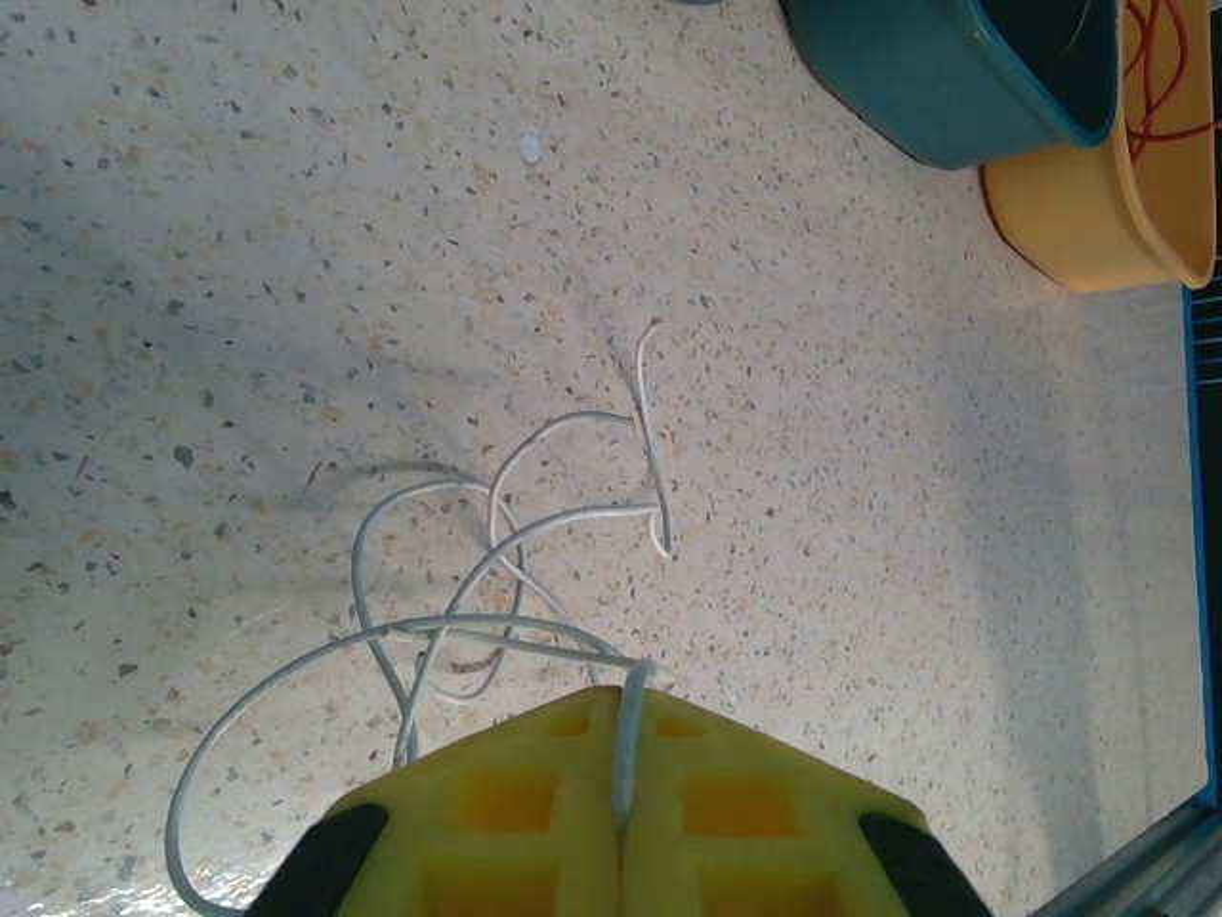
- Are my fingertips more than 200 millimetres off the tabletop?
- No.
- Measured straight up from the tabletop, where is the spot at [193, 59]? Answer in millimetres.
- ~0 millimetres.
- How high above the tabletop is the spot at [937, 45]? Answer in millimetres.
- ~50 millimetres.
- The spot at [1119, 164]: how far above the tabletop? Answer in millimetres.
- ~64 millimetres.
